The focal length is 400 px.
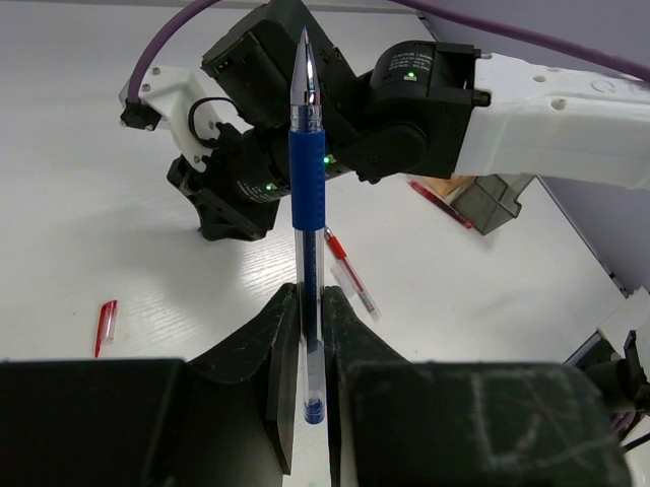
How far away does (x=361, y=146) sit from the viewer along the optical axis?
243 millimetres

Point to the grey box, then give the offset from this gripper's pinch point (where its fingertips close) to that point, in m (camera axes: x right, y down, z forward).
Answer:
[498,201], offset (0.246, -0.084, 0.409)

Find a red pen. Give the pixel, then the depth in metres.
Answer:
(350, 272), 0.475 metres

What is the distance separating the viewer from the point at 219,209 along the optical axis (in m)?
0.336

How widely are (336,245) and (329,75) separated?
25.3 centimetres

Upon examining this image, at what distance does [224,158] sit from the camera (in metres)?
0.314

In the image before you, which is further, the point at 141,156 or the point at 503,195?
the point at 503,195

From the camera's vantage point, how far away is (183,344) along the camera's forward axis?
1.201ft

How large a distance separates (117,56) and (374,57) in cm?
42.3

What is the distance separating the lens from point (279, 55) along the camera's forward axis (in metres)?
0.226

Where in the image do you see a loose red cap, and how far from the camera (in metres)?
(106, 327), 0.344 metres

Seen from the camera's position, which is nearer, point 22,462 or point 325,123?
point 22,462

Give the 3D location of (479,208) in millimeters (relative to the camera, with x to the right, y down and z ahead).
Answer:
(223, -60, 580)

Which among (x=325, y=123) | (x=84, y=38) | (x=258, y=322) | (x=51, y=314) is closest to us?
(x=258, y=322)

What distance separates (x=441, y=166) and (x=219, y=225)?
0.228 meters

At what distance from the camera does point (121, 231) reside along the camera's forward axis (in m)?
0.388

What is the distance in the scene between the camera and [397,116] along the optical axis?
232 millimetres

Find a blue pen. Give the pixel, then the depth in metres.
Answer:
[307,183], 0.116 metres

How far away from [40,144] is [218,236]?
0.654ft

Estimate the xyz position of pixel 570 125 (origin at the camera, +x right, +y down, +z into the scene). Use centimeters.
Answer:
(13.7, -7.0, 22.3)

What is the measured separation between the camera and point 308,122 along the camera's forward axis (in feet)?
0.350
